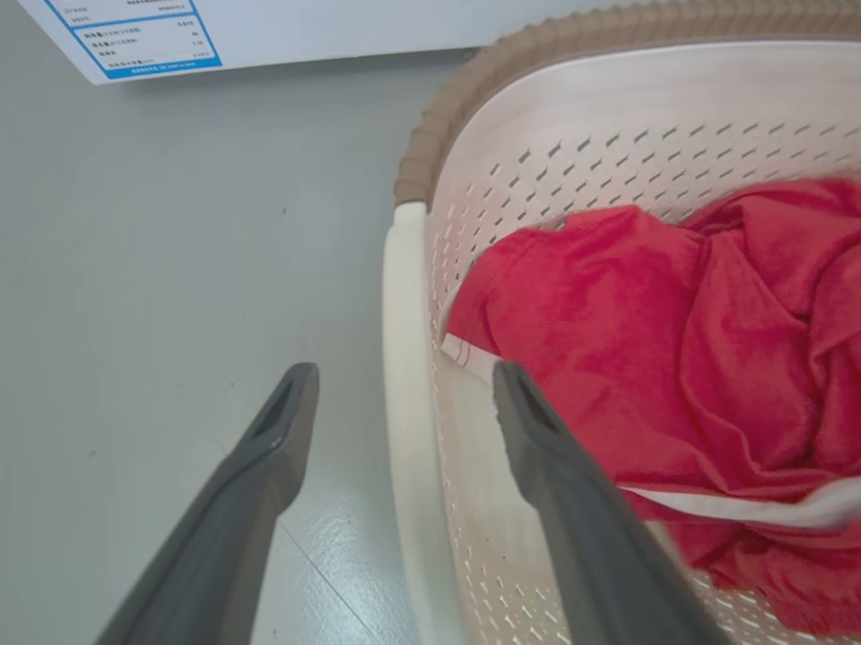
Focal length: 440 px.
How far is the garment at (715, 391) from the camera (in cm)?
22.4
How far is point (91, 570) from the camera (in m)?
0.228
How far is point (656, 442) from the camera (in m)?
0.212
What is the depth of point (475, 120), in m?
0.136
